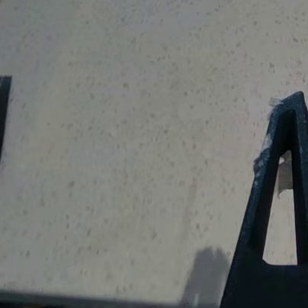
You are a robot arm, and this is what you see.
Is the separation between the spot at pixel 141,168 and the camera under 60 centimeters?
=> Yes.
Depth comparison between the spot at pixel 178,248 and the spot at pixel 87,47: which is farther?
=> spot at pixel 87,47
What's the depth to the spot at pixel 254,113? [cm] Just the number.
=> 35.0
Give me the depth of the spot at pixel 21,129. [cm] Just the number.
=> 38.9
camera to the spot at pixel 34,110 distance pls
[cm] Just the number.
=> 39.4
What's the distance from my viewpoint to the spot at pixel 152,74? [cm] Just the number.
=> 38.7
